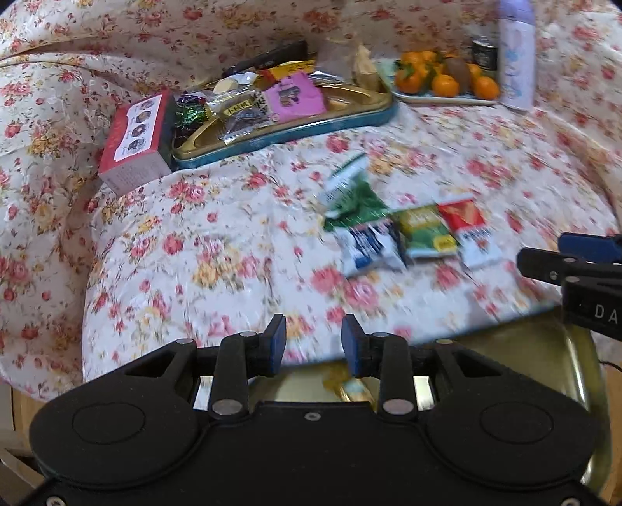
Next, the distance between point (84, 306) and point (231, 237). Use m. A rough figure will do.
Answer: 0.25 m
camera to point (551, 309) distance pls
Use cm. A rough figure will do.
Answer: 21 cm
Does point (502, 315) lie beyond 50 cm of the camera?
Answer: no
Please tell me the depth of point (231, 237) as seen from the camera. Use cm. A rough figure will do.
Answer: 29 cm
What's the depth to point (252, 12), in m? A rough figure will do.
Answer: 0.30 m
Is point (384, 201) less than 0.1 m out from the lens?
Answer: no
